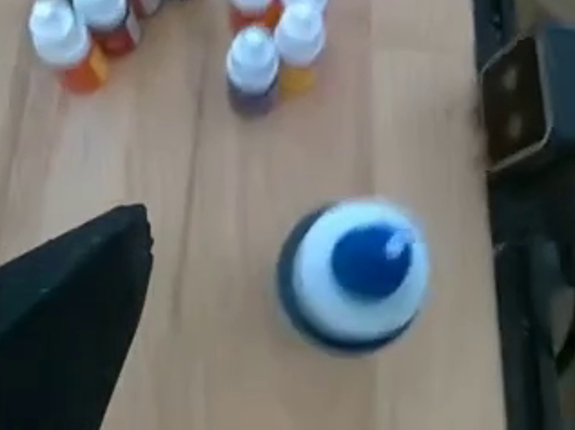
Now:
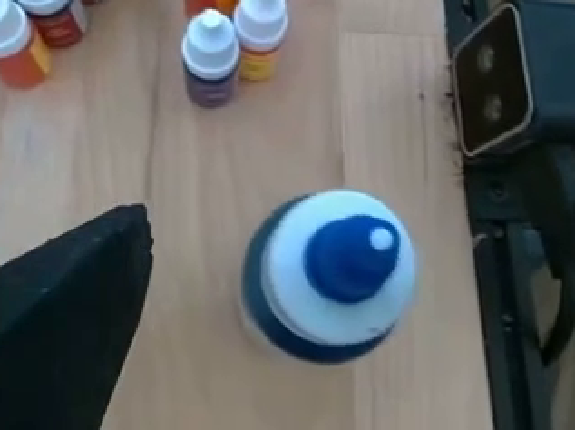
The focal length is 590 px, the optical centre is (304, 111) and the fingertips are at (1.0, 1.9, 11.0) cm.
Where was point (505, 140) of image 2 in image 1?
[524, 157]
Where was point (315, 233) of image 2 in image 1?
[340, 238]
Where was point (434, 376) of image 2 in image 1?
[450, 374]
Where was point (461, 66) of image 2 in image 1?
[487, 84]
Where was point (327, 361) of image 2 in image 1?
[349, 354]
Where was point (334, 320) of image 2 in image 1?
[354, 318]
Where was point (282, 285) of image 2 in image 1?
[310, 284]
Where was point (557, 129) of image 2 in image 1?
[573, 149]
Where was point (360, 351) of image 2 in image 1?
[376, 346]
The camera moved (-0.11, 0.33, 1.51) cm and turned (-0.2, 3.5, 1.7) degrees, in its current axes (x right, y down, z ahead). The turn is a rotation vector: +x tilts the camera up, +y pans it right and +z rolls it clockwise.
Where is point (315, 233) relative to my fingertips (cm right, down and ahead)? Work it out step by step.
Same point in image 1: (340, 238)
Lens distortion: small
Without the rotation = (340, 238) rotated by (0.2, -3.5, -1.7) degrees = (308, 235)
Parallax in x = 308 - 315 = -7 px, too small to triangulate
Estimated depth: about 10.2 cm
Right of the camera = (x - centre x) * depth / focal length = (315 - 304) * 10.2 / 590 = 0.2 cm
Down from the camera = (y - centre y) * depth / focal length = (233 - 111) * 10.2 / 590 = 2.1 cm
From the fingertips = (right, down, depth) - fingertips = (0.2, 2.1, 10.2) - (1.0, 1.9, 11.0) = (-0.8, 0.2, -0.8) cm
Would closing now pinch that exact spot? yes
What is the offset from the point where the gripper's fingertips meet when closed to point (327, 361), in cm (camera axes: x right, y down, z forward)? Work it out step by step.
Same point in image 1: (349, 354)
Lens distortion: small, but the point shifts too little to triangulate reliably
Estimated depth: about 11.4 cm
Right of the camera = (x - centre x) * depth / focal length = (327 - 304) * 11.4 / 590 = 0.4 cm
Down from the camera = (y - centre y) * depth / focal length = (361 - 111) * 11.4 / 590 = 4.8 cm
From the fingertips = (right, down, depth) - fingertips = (0.4, 4.8, 11.4) - (1.0, 1.9, 11.0) = (-0.6, 2.9, 0.4) cm
Would closing now pinch that exact spot? no
